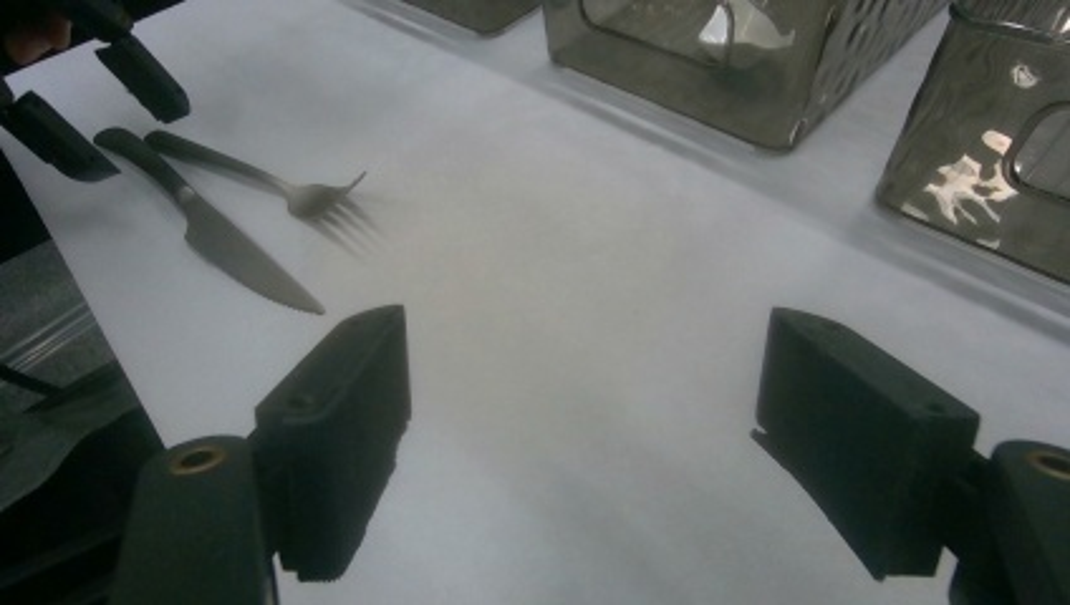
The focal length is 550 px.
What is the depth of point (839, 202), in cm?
22.3
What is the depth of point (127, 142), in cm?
32.5
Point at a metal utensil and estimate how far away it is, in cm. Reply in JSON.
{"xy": [218, 238], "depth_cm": 26.4}
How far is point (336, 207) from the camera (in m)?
0.27
